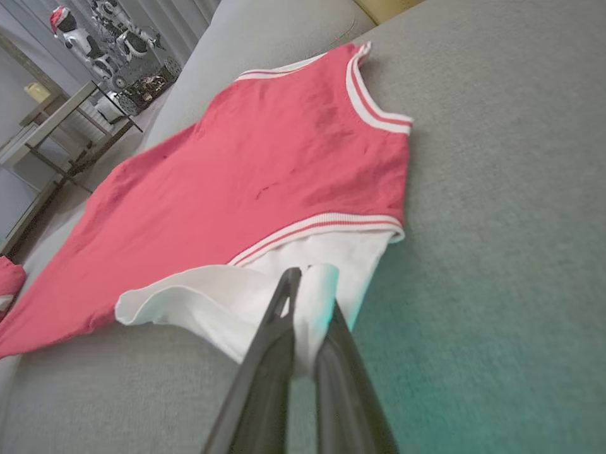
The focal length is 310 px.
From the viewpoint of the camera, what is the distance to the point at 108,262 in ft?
0.953

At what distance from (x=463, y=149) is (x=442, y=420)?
143mm

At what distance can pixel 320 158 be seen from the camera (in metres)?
0.217

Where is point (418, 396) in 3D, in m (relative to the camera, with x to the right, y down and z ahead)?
(0.049, 0.072, 0.126)

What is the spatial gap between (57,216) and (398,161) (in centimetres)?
274.1

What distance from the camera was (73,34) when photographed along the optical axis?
9.823 ft

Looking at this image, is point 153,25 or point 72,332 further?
point 153,25

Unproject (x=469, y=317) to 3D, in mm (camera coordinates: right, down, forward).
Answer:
(72, 40, 133)

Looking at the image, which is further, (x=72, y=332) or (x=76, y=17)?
(x=76, y=17)

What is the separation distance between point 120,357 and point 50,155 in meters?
3.086

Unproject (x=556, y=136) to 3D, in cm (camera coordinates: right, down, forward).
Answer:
(12.9, -4.6, 16.0)

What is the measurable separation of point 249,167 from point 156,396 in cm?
18.2

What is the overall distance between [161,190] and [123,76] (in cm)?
337.7

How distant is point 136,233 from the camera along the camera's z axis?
11.82 inches

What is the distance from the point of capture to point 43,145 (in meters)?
2.496

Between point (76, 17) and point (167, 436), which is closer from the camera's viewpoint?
point (167, 436)

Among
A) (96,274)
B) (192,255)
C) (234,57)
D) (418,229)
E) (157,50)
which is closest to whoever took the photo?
(418,229)

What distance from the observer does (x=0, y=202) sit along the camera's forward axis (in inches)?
77.75

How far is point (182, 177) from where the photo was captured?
0.326 m

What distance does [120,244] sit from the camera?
29.9 centimetres

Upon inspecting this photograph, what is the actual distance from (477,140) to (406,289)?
99 mm

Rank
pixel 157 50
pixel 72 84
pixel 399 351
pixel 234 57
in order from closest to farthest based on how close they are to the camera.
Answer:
1. pixel 399 351
2. pixel 234 57
3. pixel 157 50
4. pixel 72 84

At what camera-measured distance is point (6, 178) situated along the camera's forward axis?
2.058m
